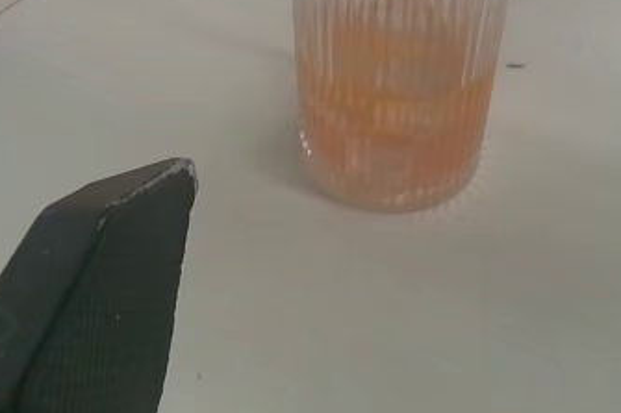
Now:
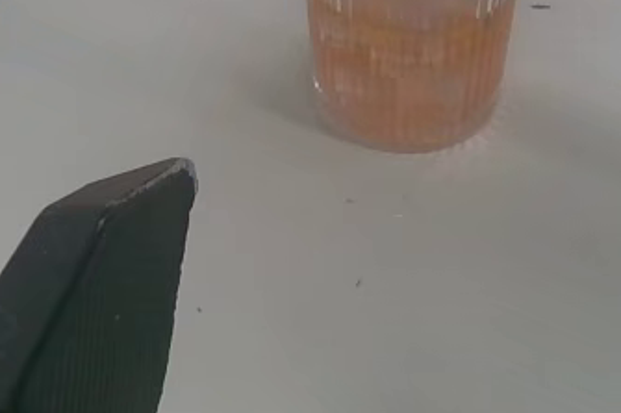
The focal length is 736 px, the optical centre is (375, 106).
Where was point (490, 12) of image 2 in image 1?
[473, 80]
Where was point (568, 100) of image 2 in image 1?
[544, 159]
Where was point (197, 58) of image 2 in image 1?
[186, 121]
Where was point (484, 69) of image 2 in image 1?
[467, 132]
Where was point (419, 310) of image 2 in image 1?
[415, 369]
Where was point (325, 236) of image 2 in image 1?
[320, 298]
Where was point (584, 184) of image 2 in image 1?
[564, 240]
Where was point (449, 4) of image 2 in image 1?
[435, 75]
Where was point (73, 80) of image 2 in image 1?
[64, 145]
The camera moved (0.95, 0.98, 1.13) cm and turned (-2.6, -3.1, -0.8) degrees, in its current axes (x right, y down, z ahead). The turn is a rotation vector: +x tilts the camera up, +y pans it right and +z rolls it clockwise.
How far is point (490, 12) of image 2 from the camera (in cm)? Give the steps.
Same point in image 1: (473, 80)
Lens distortion: small
Without the rotation = (473, 80) rotated by (2.6, 3.1, 0.8) degrees = (515, 48)
Disparity in y = 48 - 12 = 36 px
Pixels from centre = 48 - 106 = -58 px
Depth = (focal length × move down - pixels from centre × move ahead) / disparity = (736 × 0.98 - (-58) × 1.13) / 36 = (721.28 - (-65.54)) / 36 = 786.82 / 36 = 21.9 cm
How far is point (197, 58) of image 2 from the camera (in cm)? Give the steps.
Same point in image 1: (186, 121)
Lens distortion: small
Without the rotation = (186, 121) rotated by (2.6, 3.1, 0.8) degrees = (228, 85)
Disparity in x = 228 - 197 = 31 px
Pixels from centre = 228 - 375 = -147 px
Depth = (focal length × move right - pixels from centre × move ahead) / disparity = (736 × 0.95 - (-147) × 1.13) / 31 = (699.2 - (-166.11)) / 31 = 865.31 / 31 = 27.9 cm
